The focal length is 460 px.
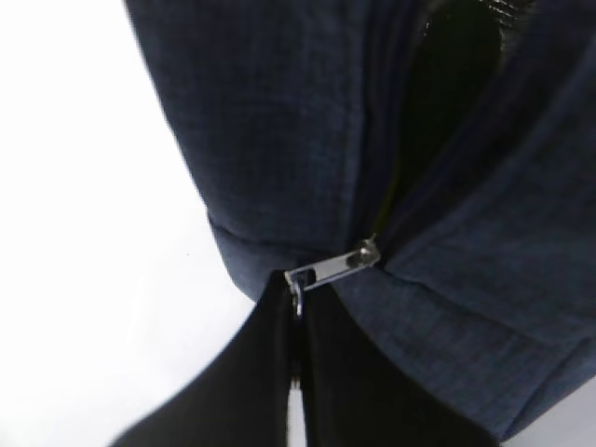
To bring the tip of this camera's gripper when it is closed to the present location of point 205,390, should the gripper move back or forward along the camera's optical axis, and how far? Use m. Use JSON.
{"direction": "back", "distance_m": 0.053}

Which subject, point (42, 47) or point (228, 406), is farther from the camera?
point (42, 47)

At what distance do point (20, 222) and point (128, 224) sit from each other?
2.48 inches

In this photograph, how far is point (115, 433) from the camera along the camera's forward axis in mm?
189

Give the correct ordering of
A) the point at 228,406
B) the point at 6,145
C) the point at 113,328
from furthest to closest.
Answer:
the point at 6,145
the point at 113,328
the point at 228,406

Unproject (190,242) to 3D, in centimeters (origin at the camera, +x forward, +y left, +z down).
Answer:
(22.8, 5.5, 1.8)

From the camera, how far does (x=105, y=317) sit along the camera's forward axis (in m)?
0.215

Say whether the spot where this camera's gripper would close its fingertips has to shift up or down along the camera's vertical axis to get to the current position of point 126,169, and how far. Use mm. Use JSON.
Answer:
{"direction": "up", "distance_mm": 46}

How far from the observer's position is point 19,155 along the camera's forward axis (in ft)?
0.895

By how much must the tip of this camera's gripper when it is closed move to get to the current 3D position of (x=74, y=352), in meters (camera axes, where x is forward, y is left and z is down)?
(0.088, 0.101, 0.041)

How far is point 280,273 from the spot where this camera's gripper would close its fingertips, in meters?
0.012

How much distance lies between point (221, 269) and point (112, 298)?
0.053m

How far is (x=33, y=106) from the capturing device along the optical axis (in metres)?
0.291

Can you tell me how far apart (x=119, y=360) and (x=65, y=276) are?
0.055m

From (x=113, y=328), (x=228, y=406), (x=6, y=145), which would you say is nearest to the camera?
(x=228, y=406)

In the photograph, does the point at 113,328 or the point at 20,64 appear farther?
the point at 20,64

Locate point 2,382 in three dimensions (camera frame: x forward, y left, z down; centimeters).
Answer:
(20.6, 13.4, 7.9)

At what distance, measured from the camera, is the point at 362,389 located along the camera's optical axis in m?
0.069

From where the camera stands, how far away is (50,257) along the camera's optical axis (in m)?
0.235

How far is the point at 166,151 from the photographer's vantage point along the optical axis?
259 mm

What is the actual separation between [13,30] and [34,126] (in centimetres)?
10.6

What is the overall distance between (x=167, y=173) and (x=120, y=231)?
0.129 ft

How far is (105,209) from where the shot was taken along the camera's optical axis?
0.245m

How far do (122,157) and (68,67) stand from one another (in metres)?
0.095

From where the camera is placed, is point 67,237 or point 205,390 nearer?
point 205,390

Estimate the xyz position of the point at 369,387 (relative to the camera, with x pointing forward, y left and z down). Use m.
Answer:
(0.069, -0.010, 0.027)

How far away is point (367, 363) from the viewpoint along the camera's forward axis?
0.076 metres
